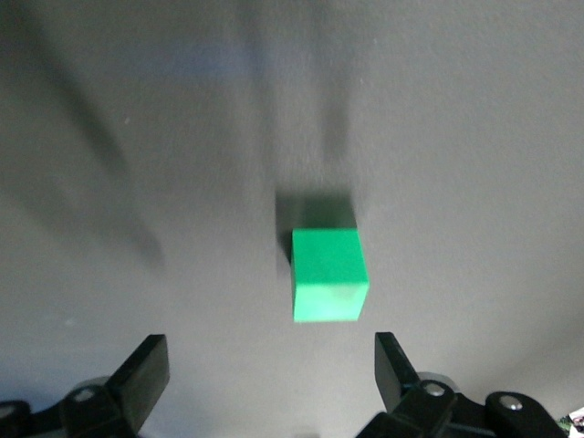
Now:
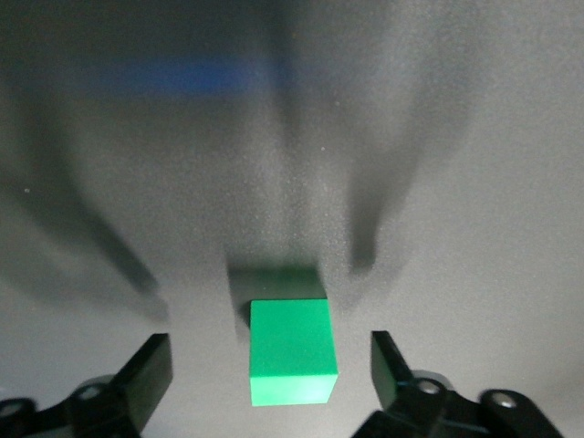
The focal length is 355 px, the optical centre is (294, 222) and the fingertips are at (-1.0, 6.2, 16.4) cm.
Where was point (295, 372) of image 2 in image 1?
[334, 281]
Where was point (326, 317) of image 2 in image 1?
[357, 242]
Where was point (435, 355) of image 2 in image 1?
[449, 293]
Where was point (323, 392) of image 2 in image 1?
[355, 306]
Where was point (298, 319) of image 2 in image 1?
[334, 243]
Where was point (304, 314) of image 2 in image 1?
[338, 239]
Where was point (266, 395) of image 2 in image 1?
[308, 309]
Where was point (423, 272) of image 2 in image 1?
[440, 203]
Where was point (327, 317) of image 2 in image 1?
[357, 241]
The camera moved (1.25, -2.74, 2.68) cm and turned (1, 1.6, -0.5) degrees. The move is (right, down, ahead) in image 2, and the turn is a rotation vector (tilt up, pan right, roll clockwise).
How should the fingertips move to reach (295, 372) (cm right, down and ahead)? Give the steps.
Match in image 1: (334, 281)
Lens distortion: small
With the camera's turn undone = (334, 281) rotated by (-1, -1.6, 0.5) degrees = (324, 288)
Disparity in y = 288 − 372 = -84 px
Pixels from centre = 288 − 222 = 66 px
Depth = (focal length × move down − pixels from centre × move ahead) ÷ disparity = (355 × (-2.74) − 66 × 2.68) ÷ (-84) = (-972.7 − 176.88) ÷ (-84) = -1149.58 ÷ (-84) = 13.7 cm
Right of the camera = (x − centre x) × depth ÷ focal length = (295 − 294) × 13.7 ÷ 355 = 0.0 cm
Down from the camera = (y − centre y) × depth ÷ focal length = (372 − 222) × 13.7 ÷ 355 = 5.8 cm
Offset = (right, down, depth) − fingertips = (0.0, 5.8, 13.7) − (-1.0, 6.2, 16.4) = (1.0, -0.4, -2.7) cm
Between the fingers? maybe
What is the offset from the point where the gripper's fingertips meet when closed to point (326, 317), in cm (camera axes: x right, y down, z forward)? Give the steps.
Match in image 1: (357, 242)
Lens distortion: small
With the camera's turn undone = (357, 242) rotated by (-1, -1.6, 0.5) degrees = (347, 249)
Disparity in y = 249 − 317 = -68 px
Pixels from centre = 249 − 222 = 27 px
Depth = (focal length × move down − pixels from centre × move ahead) ÷ disparity = (355 × (-2.74) − 27 × 2.68) ÷ (-68) = (-972.7 − 72.36) ÷ (-68) = -1045.06 ÷ (-68) = 15.4 cm
Right of the camera = (x − centre x) × depth ÷ focal length = (326 − 294) × 15.4 ÷ 355 = 1.4 cm
Down from the camera = (y − centre y) × depth ÷ focal length = (317 − 222) × 15.4 ÷ 355 = 4.1 cm
Offset = (right, down, depth) − fingertips = (1.4, 4.1, 15.4) − (-1.0, 6.2, 16.4) = (2.4, -2.1, -1.0) cm
Between the fingers? no
